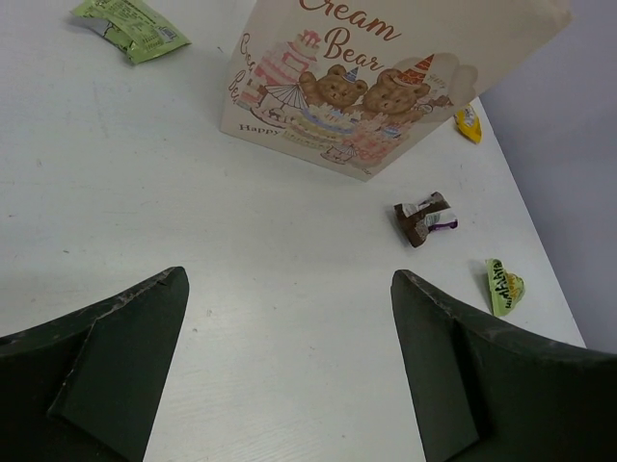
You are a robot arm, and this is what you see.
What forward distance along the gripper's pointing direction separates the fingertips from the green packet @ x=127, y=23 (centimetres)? 33.5 centimetres along the approach axis.
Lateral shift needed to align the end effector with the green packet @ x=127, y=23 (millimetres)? Looks like 178 millimetres left.
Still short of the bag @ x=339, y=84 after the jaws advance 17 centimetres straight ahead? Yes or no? yes
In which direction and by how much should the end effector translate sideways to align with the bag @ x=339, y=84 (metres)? Maybe 0.039 metres right.
